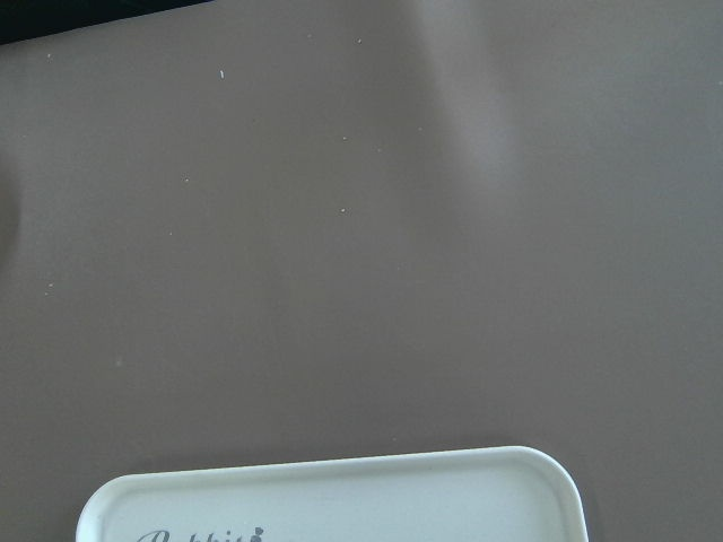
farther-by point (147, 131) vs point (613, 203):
6.1 cm.
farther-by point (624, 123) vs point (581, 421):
5.0 cm.
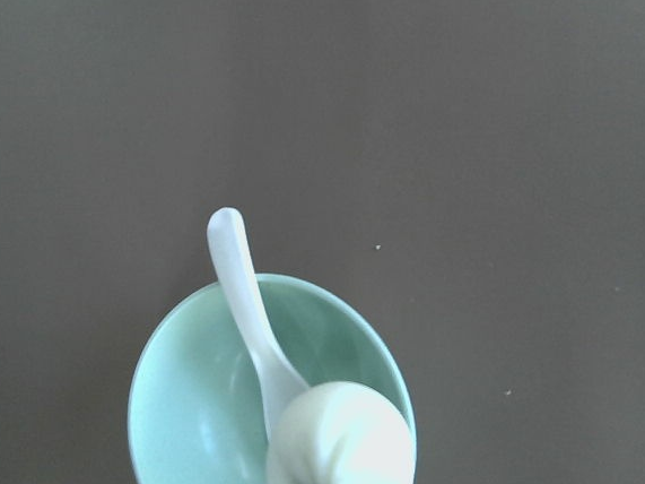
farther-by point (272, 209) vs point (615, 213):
5.0 cm.
